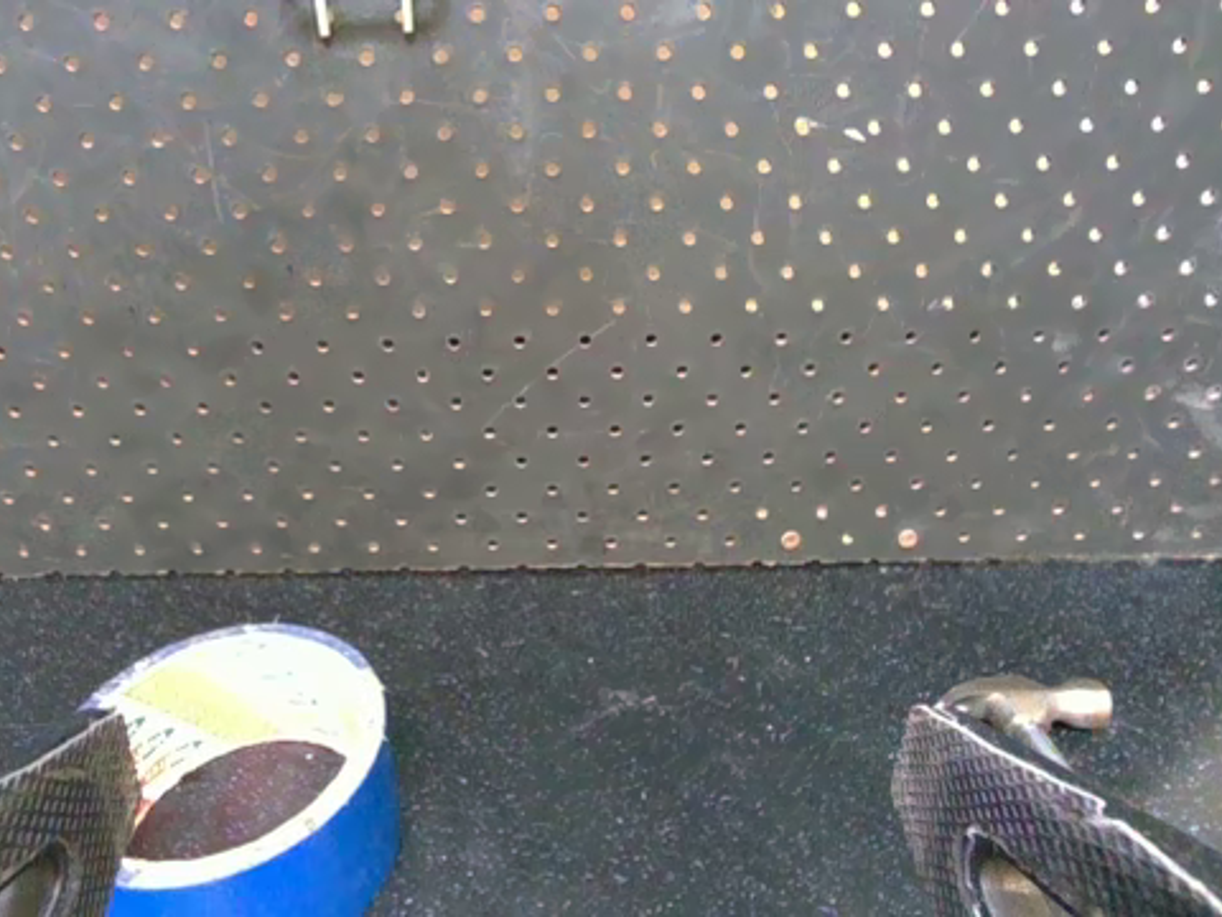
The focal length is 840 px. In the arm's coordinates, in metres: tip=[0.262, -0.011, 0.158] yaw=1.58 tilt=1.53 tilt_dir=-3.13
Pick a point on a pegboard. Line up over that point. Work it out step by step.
Pegboard: at (642, 281)
Where the gripper would land: below the image
Offset right in the image ≈ 0.043 m
Offset up in the image ≈ 0.236 m
Image right, in the arm's axes = (cos(yaw), sin(yaw)) = (cos(1.58), sin(1.58)) = (-0.009, 1.000)
Image up, in the arm's axes = (-sin(yaw), cos(yaw)) = (-1.000, -0.009)
Move = offset right × image right + offset up × image up = 0.043 × (-0.009, 1.000) + 0.236 × (-1.000, -0.009) = (-0.236, 0.041) m
Goal = tip + move = (0.262, -0.011) + (-0.236, 0.041) = (0.026, 0.030) m
Distance to move = √((-0.236)² + 0.041²) = 0.240 m
Lined up already (within 0.02 m)? 0.240 ≥ 0.02, so no
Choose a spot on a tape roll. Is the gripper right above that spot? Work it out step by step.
Tape roll: at (253, 704)
Where the gripper would land: below the image
Offset right in the image ≈ -0.090 m
Offset up in the image ≈ 0.123 m
Image right, in the arm's axes = (cos(yaw), sin(yaw)) = (cos(1.58), sin(1.58)) = (-0.009, 1.000)
Image up, in the arm's axes = (-sin(yaw), cos(yaw)) = (-1.000, -0.009)
Move = offset right × image right + offset up × image up = -0.090 × (-0.009, 1.000) + 0.123 × (-1.000, -0.009) = (-0.122, -0.091) m
Goal = tip + move = (0.262, -0.011) + (-0.122, -0.091) = (0.140, -0.102) m
Distance to move = √((-0.122)² + (-0.091)²) = 0.152 m
Lined up (within 0.02 m)? 0.152 ≥ 0.02, so no
